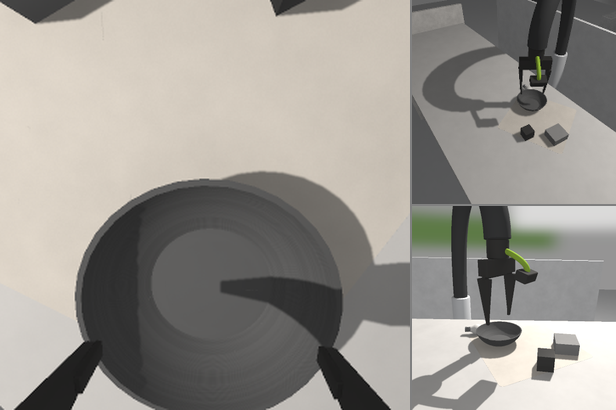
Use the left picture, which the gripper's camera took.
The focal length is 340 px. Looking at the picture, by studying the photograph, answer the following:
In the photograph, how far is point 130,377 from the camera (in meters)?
0.177

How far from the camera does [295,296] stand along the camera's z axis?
0.598 feet

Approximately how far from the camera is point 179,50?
179 millimetres

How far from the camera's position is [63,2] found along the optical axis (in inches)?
6.88

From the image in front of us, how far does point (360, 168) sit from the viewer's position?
7.17 inches

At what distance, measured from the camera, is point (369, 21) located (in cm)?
17.1

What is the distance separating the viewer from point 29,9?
16.8 centimetres

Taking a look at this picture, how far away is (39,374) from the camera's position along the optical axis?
0.216 meters
